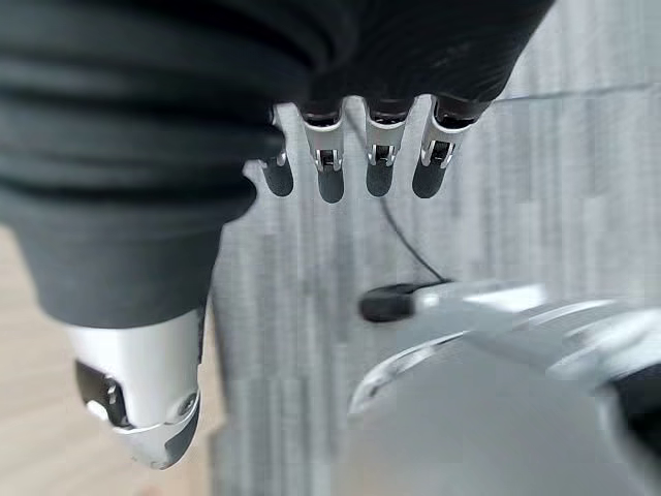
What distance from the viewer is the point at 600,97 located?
1.846 ft

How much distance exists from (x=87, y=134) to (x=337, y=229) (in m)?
0.592

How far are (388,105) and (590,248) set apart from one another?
64.5cm

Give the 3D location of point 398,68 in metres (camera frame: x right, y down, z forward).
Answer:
(0.020, -0.047, 0.079)

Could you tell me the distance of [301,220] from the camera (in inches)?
25.02

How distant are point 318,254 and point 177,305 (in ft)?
1.885

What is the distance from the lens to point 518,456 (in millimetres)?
168

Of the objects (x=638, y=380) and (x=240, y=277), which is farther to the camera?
(x=240, y=277)

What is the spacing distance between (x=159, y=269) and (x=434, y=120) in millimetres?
127

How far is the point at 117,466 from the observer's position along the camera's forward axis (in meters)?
0.399

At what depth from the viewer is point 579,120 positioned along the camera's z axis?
56.8 centimetres

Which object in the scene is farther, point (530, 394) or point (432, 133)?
point (530, 394)

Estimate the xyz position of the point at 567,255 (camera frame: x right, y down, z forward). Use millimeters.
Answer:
(450, -15, 579)

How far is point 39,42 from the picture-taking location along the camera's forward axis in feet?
0.118

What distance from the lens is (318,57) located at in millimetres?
63

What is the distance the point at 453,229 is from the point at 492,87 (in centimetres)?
54.8

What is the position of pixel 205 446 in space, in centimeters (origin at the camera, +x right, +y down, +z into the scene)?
(-21.0, 35.3, 63.4)

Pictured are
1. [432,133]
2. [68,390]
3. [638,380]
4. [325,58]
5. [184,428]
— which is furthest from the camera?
[68,390]

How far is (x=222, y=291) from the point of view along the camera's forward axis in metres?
0.662

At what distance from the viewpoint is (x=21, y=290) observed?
0.297 meters

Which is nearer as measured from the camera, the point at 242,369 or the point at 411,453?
the point at 411,453

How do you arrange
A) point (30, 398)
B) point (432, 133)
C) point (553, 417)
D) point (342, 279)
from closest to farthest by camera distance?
point (432, 133) → point (553, 417) → point (30, 398) → point (342, 279)

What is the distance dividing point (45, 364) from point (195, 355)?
1.132 ft
